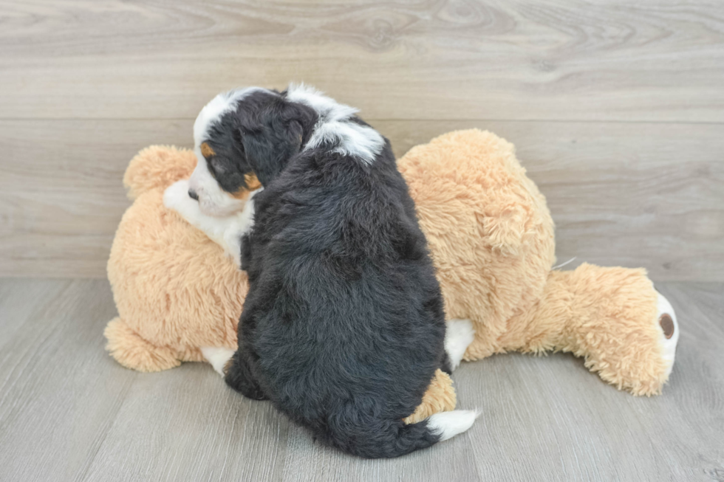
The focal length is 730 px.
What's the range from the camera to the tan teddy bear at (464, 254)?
625 millimeters
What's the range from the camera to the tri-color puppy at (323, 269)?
521 millimeters
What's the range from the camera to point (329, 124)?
561 millimeters
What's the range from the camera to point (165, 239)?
651 millimeters
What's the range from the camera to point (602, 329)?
643 millimeters
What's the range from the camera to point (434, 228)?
627 millimeters
